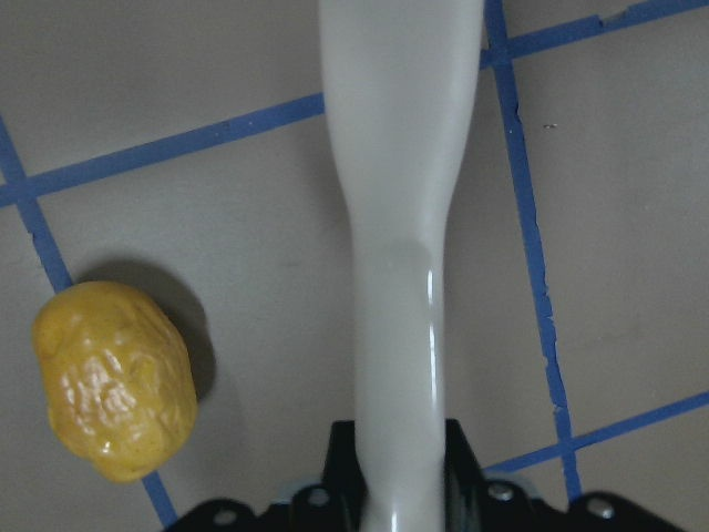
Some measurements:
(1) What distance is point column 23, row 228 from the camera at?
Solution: 243 mm.
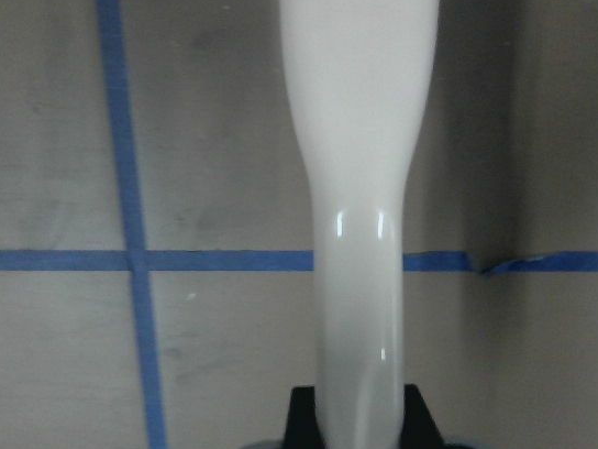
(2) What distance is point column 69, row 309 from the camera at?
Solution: 247 mm.
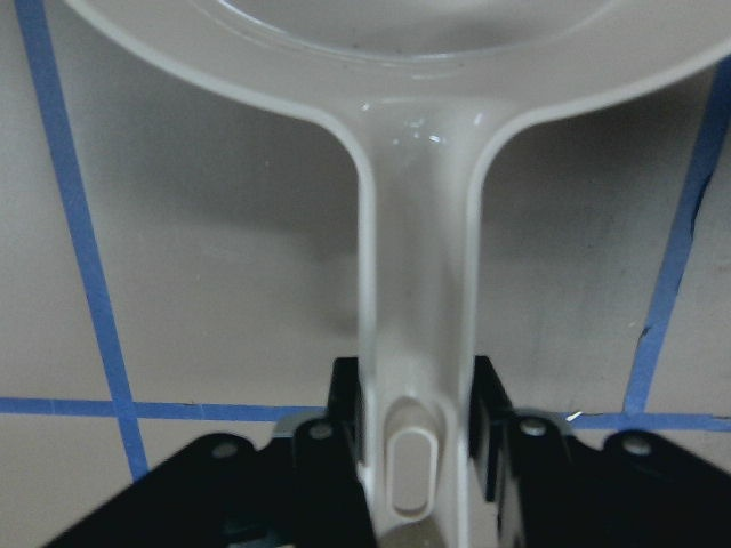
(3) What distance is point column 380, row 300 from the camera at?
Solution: 157 mm.
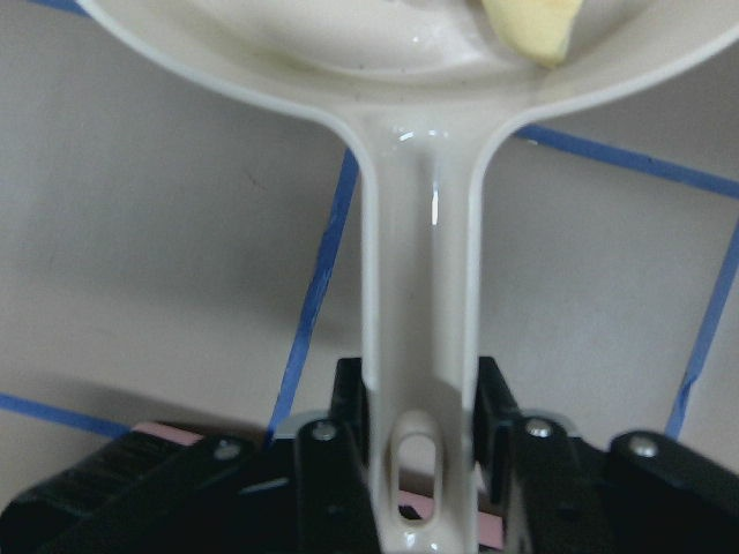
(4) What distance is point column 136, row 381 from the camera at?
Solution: 327 mm.
